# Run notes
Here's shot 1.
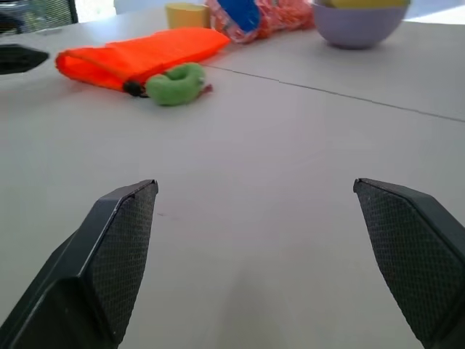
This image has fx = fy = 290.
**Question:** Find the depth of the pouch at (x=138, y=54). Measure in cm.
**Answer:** 34.0 centimetres from the camera.

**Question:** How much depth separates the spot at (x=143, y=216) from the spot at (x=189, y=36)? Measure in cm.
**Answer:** Something like 31.7 centimetres.

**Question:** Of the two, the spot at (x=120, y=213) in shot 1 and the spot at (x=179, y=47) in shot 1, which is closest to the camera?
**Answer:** Should be the spot at (x=120, y=213) in shot 1.

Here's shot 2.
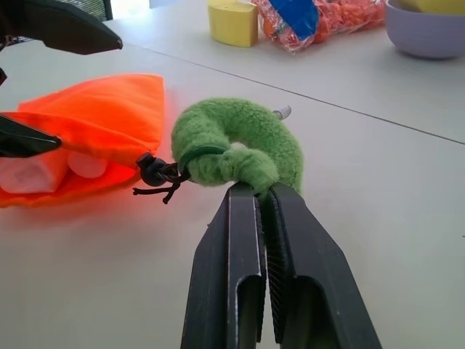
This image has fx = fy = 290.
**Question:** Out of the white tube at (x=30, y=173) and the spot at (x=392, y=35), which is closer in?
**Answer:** Going with the white tube at (x=30, y=173).

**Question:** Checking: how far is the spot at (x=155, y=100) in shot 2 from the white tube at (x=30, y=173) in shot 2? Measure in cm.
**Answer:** Roughly 12.7 centimetres.

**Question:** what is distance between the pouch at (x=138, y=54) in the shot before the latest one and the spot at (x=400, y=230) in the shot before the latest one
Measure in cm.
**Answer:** roughly 34.4 centimetres

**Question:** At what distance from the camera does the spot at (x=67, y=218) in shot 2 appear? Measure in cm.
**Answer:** It's 18.9 centimetres away.

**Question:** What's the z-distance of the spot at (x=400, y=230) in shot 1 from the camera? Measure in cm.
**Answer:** The camera is 7.5 centimetres from the spot at (x=400, y=230) in shot 1.

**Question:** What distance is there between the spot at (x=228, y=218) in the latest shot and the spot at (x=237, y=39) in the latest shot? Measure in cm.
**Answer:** approx 42.4 centimetres

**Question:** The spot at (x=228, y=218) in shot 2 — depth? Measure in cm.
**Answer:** Maybe 7.3 centimetres.

